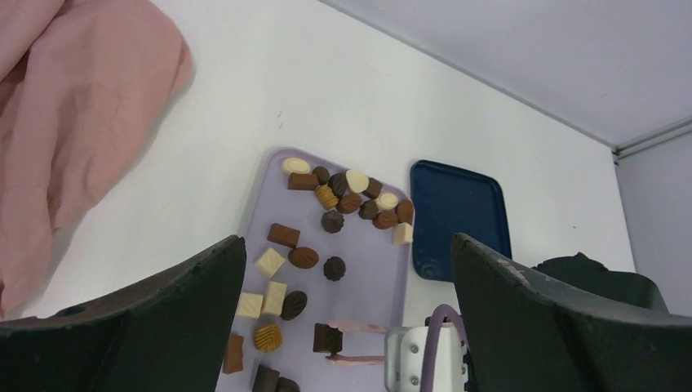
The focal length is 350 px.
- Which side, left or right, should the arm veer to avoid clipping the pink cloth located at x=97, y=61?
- right
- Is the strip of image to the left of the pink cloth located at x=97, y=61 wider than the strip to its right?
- no
